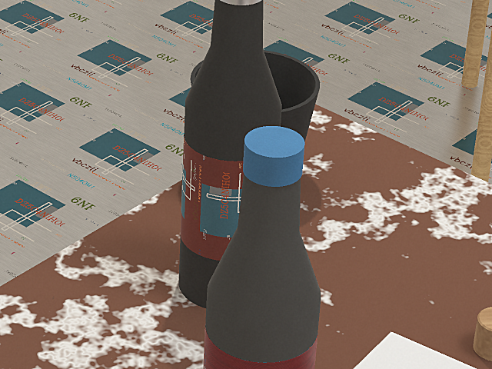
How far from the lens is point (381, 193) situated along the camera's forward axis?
1251mm

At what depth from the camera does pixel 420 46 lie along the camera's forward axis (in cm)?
309.6

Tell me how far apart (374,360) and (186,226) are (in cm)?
19.0

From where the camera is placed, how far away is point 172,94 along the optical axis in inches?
114.57

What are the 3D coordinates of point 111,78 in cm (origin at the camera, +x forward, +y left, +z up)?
(294.5, 22.9, 18.1)

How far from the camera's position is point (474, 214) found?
48.60 inches

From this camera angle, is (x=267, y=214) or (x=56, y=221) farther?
(x=56, y=221)

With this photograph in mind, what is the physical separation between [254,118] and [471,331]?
0.678ft

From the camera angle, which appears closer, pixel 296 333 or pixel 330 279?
pixel 296 333

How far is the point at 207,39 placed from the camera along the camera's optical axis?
3078mm

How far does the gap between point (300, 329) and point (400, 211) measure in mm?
351

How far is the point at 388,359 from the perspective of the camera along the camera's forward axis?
971mm

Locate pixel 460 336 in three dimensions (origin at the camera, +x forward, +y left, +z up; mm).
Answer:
(1114, -138, -97)

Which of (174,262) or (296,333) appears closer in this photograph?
(296,333)

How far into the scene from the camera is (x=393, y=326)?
112.0 cm

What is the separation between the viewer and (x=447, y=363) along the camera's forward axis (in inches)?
38.22

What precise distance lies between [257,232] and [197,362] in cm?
22.5
